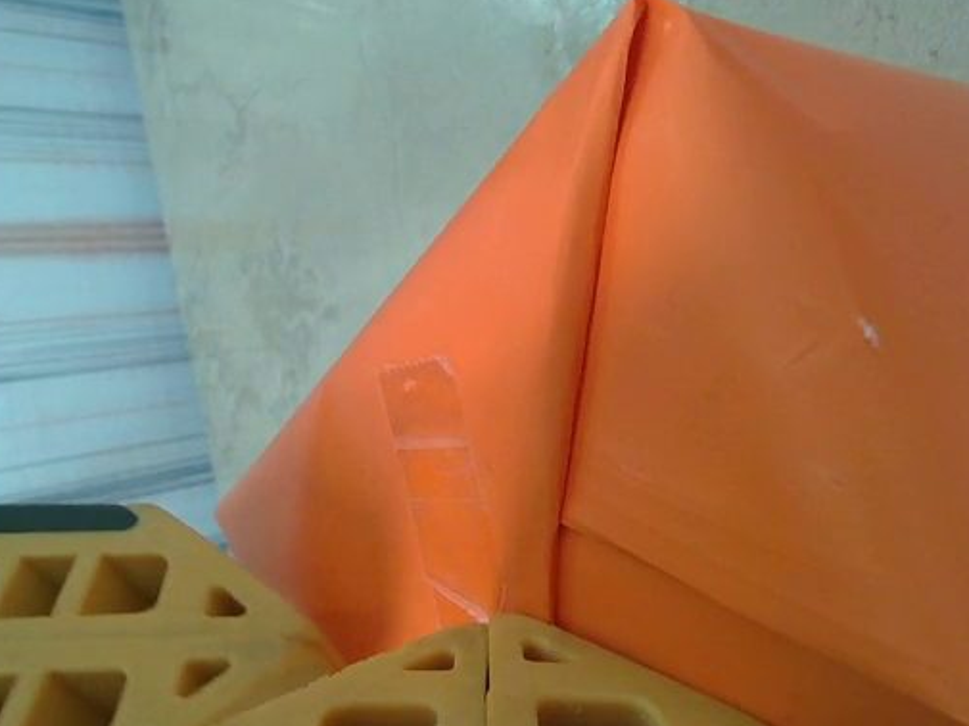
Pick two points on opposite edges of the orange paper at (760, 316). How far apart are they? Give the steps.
Real size: about 6.4 cm
Edge pixels: (665, 671), (832, 52)
Apparent size = sqrt((832 - 665)^2 + (671 - 52)^2) = 641 px
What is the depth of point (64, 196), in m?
0.67
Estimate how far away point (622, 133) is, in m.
0.07
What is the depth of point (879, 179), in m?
0.07
